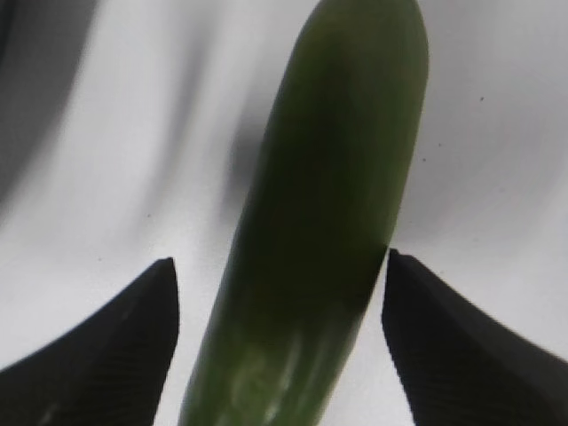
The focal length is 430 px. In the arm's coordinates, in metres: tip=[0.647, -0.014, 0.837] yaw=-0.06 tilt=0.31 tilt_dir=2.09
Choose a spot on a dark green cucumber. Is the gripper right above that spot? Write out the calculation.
Dark green cucumber: at (318, 219)
Where the gripper would land: (281, 288)
Gap right in the picture ≈ 0.010 m
Gap up in the picture ≈ 0.022 m
Picture right, in the arm's axes = (cos(yaw), sin(yaw)) = (cos(-0.06), sin(-0.06)) = (0.998, -0.060)
Picture up, in the arm's axes = (-sin(yaw), cos(yaw)) = (0.060, 0.998)
Move = gap right × picture right + gap up × picture up = 0.010 × (0.998, -0.060) + 0.022 × (0.060, 0.998) = (0.011, 0.021) m
Target = tip + move = (0.647, -0.014) + (0.011, 0.021) = (0.658, 0.007) m
Distance to move = √(0.011² + 0.021²) = 0.024 m
Lined up (within 0.02 m)? 0.024 ≥ 0.02, so no
